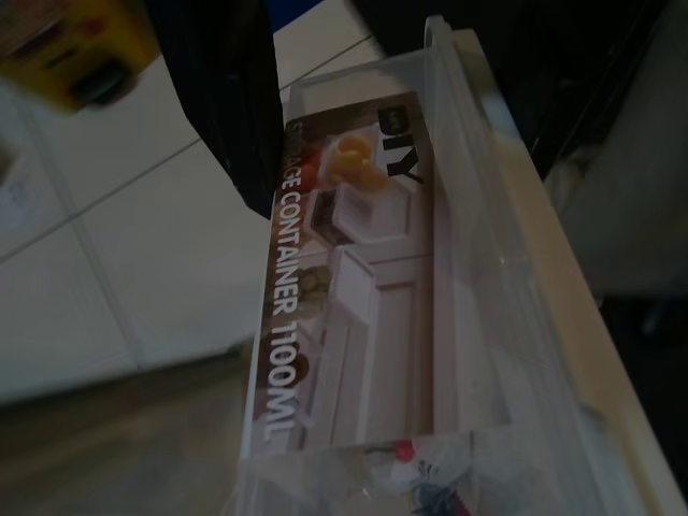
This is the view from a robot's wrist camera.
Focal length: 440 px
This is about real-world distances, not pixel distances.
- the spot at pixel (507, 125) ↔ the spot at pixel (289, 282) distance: 4.9 cm
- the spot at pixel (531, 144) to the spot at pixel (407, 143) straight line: 2.5 cm
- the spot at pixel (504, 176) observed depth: 7.4 cm
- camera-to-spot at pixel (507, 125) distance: 8.0 cm
